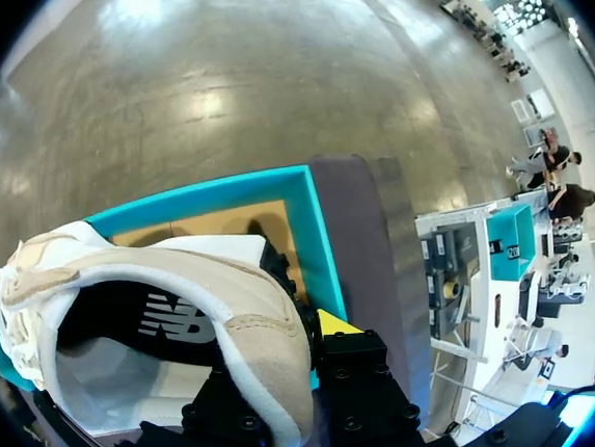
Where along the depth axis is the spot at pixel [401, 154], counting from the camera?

Approximately 154.0 centimeters.

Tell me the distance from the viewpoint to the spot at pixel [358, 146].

Approximately 142.7 centimeters.

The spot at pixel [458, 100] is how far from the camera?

Approximately 205.1 centimeters.

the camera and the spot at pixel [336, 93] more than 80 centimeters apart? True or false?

True.

